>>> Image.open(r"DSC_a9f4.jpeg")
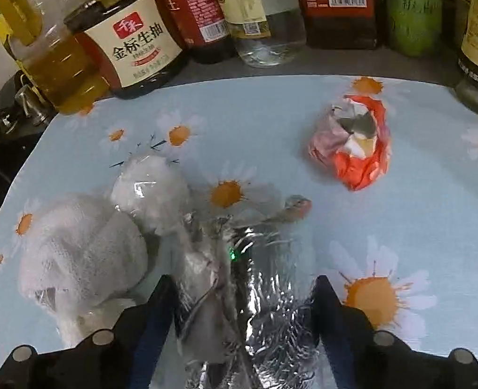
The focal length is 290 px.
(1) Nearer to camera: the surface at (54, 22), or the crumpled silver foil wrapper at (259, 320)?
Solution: The crumpled silver foil wrapper at (259, 320)
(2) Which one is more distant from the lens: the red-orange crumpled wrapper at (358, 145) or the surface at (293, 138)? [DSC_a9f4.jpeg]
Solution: The surface at (293, 138)
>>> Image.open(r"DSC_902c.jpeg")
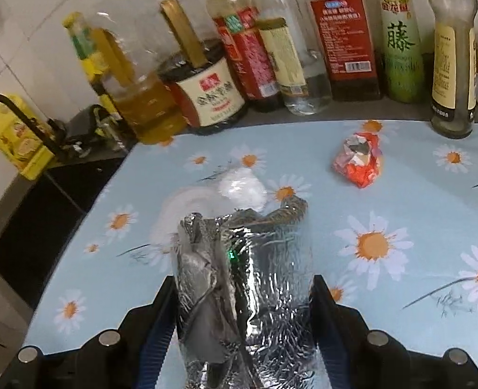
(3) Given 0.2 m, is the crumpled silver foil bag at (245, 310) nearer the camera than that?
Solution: Yes
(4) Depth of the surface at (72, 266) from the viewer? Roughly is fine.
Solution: 0.34 m
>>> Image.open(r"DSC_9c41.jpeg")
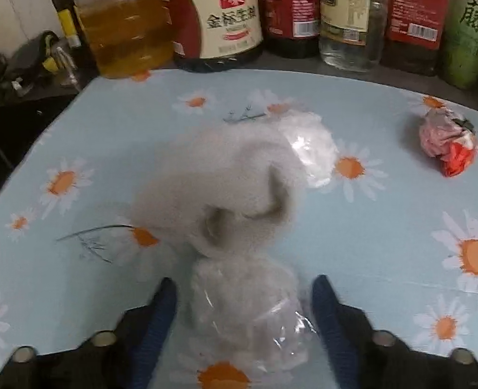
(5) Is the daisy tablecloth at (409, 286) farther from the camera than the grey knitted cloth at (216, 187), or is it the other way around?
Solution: The daisy tablecloth
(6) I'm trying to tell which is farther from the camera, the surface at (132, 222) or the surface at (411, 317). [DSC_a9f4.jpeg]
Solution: The surface at (132, 222)
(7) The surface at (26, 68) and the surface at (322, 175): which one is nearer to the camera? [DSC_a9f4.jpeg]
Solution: The surface at (322, 175)
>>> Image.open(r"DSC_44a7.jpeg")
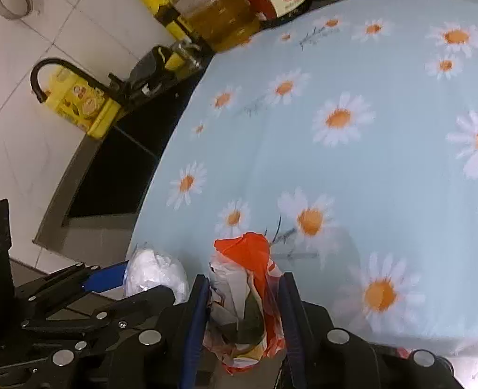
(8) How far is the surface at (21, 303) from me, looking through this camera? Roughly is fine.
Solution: 0.16 m
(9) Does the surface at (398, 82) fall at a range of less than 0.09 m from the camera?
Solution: No
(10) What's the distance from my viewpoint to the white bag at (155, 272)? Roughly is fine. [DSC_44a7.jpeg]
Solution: 0.18 m
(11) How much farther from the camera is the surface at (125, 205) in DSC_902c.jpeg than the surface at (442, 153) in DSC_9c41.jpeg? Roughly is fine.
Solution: 0.23 m
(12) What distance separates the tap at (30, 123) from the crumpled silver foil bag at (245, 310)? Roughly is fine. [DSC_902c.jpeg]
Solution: 0.74 m
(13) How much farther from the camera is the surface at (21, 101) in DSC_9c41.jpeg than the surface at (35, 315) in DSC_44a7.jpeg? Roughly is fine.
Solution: 0.20 m
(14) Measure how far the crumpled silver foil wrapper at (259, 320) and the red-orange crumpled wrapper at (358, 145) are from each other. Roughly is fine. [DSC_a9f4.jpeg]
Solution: 0.09 m
